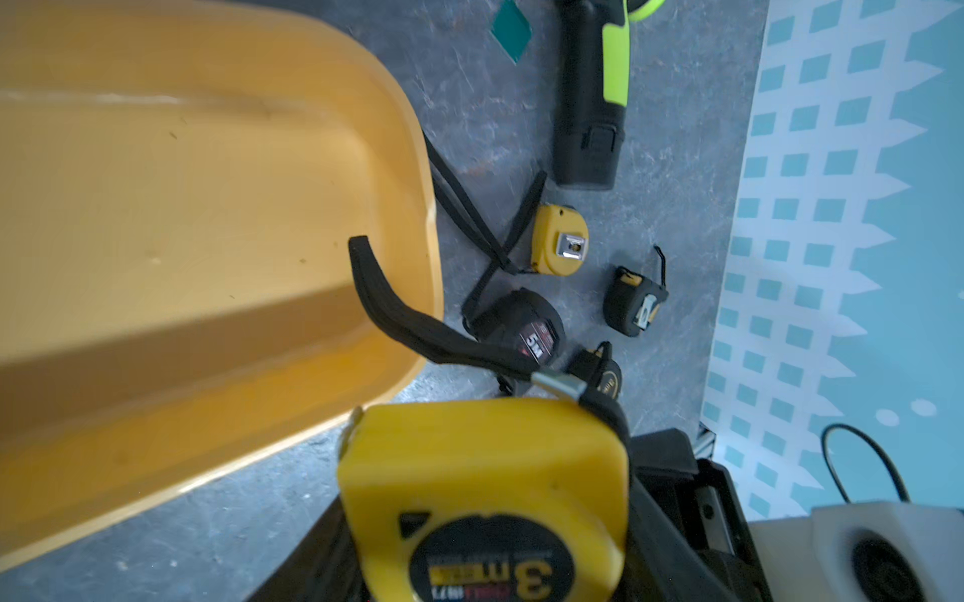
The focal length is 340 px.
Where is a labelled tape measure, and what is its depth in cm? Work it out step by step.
Pixel: (634, 299)
Endpoints: (614, 274), (661, 303)
Apparent size = √((661 − 614)² + (303 − 274)²) = 55 px
True size ≈ 5.9 cm
Distance = focal length × true size / apparent size = 340 × 5.9 / 55 = 36.5 cm
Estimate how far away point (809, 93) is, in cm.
48.2
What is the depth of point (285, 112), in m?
0.18
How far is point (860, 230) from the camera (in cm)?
45.2
